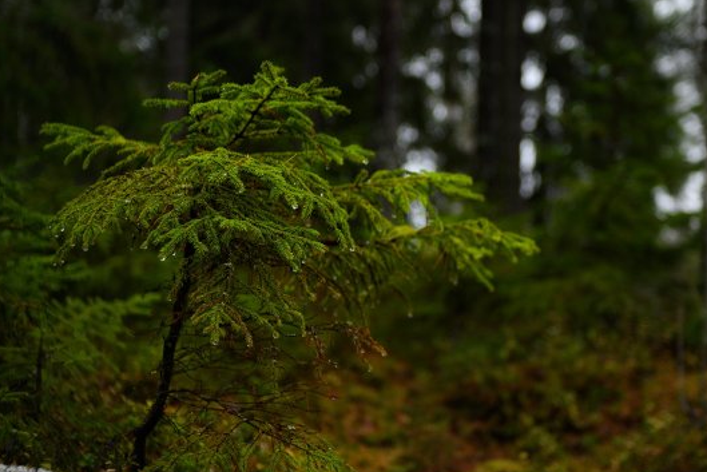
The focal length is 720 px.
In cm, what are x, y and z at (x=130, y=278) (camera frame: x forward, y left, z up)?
(716, 206, -41)

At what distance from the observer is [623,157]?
790 cm

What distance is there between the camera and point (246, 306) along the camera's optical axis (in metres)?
3.50

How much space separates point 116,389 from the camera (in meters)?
4.59

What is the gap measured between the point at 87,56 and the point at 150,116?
1.85 meters

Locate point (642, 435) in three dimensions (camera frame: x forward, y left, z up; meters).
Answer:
(5.39, -2.28, -1.58)

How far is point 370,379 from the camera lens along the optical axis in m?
7.22

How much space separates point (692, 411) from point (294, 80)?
8715 millimetres

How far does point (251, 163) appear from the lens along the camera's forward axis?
9.55 feet

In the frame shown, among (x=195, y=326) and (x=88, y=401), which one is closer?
(x=195, y=326)

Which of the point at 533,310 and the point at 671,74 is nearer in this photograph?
the point at 533,310

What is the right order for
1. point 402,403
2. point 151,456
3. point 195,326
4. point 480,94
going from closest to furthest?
point 195,326 → point 151,456 → point 402,403 → point 480,94

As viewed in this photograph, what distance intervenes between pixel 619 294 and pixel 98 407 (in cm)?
516

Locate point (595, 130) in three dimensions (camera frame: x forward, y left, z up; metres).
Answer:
(7.71, -2.70, 1.18)

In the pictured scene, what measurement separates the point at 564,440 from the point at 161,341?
11.7ft

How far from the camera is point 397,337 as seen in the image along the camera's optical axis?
838cm

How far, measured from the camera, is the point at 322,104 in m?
3.12

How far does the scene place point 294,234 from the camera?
2963 mm

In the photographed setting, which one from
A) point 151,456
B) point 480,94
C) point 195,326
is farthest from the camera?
point 480,94

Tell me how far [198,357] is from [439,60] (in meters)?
15.3

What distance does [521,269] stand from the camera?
300 inches

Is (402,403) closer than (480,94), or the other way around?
(402,403)

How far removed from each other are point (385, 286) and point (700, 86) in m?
4.88
